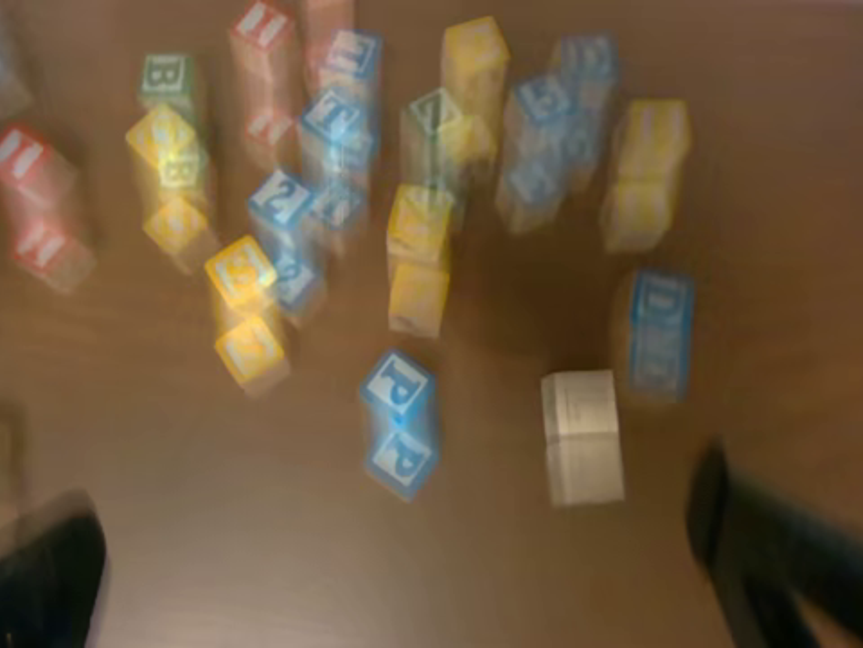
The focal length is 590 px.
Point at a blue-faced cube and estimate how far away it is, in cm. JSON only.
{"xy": [283, 198], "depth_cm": 36.3}
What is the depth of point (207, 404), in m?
0.331
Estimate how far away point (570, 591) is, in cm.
30.1
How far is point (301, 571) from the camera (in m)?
0.305
